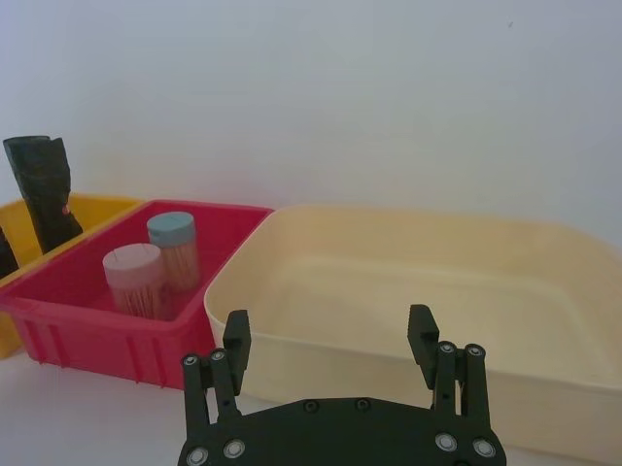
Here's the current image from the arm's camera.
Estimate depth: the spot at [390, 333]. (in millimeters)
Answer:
around 367 millimeters
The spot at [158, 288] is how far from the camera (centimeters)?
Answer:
around 34.7 centimeters
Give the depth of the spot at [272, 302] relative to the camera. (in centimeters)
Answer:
around 40.4 centimeters
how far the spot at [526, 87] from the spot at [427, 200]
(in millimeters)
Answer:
around 159 millimeters
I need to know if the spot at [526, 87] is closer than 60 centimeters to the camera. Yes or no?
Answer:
yes
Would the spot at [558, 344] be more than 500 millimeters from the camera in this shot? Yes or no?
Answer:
no
